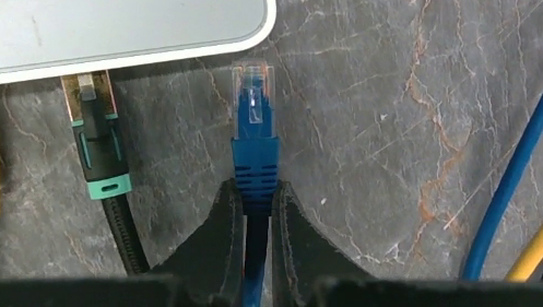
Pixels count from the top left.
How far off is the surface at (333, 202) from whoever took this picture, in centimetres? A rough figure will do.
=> about 17 cm
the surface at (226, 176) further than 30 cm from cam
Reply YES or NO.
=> NO
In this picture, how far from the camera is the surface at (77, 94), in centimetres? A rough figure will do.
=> about 12 cm
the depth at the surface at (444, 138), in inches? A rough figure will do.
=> about 7 in
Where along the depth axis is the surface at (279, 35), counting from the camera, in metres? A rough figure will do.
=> about 0.15 m
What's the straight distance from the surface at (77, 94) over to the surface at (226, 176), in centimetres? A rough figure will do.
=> about 5 cm
